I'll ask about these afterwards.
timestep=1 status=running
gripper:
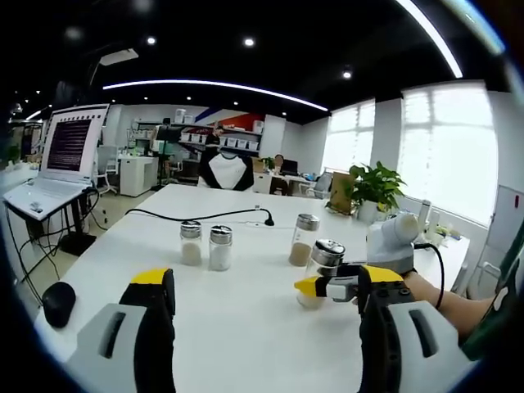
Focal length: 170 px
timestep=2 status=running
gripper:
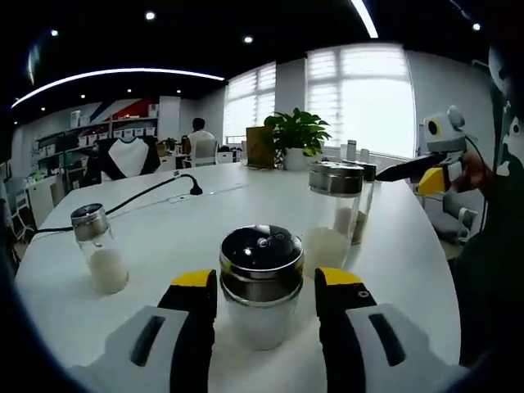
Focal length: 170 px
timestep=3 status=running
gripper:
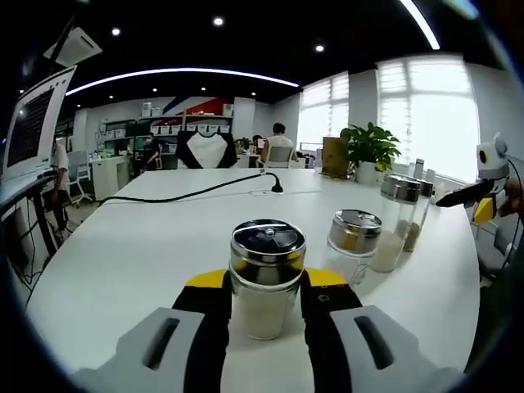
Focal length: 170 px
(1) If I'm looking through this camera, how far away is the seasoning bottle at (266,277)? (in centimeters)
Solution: 8 cm
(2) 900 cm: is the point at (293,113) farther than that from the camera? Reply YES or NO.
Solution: NO
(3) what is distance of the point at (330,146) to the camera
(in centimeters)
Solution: 99 cm
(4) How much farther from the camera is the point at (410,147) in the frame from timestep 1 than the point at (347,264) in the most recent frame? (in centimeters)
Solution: 175 cm
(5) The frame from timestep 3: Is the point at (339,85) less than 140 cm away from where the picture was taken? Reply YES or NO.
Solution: NO
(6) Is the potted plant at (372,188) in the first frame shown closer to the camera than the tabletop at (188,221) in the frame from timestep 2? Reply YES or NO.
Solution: NO
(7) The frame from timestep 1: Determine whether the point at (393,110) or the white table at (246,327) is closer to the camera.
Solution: the white table at (246,327)
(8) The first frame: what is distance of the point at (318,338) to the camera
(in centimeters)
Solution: 18 cm
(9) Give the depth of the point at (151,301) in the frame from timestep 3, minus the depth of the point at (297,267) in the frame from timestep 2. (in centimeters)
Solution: 4 cm
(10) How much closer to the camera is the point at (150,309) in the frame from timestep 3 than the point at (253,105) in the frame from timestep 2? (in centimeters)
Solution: 321 cm
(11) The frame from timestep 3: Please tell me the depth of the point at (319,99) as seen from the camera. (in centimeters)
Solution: 340 cm
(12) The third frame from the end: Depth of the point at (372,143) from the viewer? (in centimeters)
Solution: 269 cm
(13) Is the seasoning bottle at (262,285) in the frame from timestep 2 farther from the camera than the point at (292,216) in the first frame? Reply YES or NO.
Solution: NO
